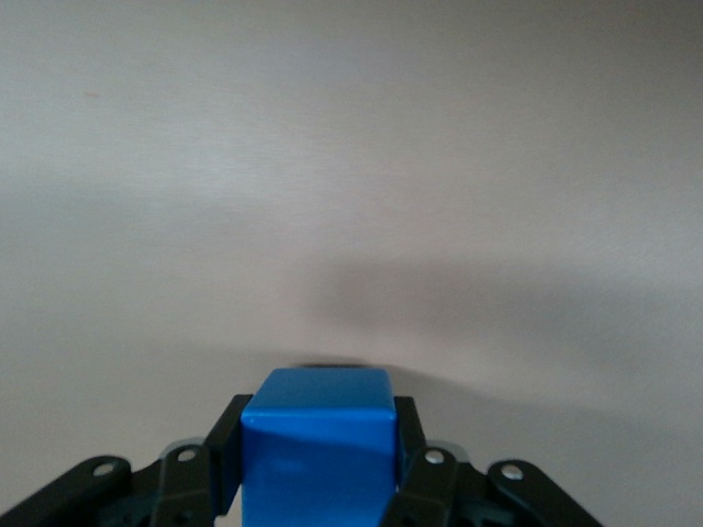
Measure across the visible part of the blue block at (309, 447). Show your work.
Real size ≈ 4.6 cm
Endpoints: (243, 447), (394, 447)
Size in pixels = 394 - 243 = 151 px
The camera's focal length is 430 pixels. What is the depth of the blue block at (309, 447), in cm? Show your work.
Distance = focal length · real size / size in pixels = 430 · 4.6 / 151 = 13.1 cm
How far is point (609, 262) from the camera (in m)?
0.17
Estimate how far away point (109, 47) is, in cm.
18.3
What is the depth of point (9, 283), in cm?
19.7
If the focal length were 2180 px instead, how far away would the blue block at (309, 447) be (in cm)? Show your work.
Distance = focal length · real size / size in pixels = 2180 · 4.6 / 151 = 66.4 cm
